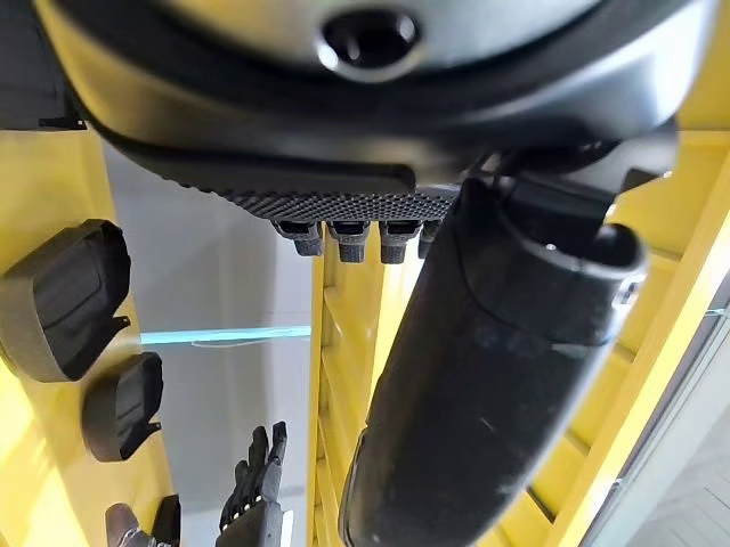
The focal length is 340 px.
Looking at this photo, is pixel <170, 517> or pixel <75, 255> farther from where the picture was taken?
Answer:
It's pixel <170, 517>.
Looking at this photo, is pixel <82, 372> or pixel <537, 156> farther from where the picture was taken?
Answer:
It's pixel <82, 372>.
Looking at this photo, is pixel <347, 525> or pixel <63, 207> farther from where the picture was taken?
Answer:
It's pixel <63, 207>.
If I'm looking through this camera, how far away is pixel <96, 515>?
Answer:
Estimated at 47.4 centimeters.
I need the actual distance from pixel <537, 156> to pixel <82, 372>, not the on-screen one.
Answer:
About 48.9 centimeters, straight-line.
